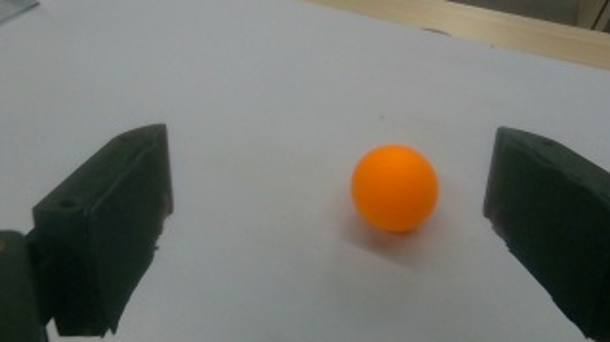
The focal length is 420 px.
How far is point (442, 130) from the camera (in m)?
0.254
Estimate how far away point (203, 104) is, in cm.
27.9
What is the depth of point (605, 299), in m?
0.065
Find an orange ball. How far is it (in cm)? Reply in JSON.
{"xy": [396, 188], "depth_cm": 18.4}
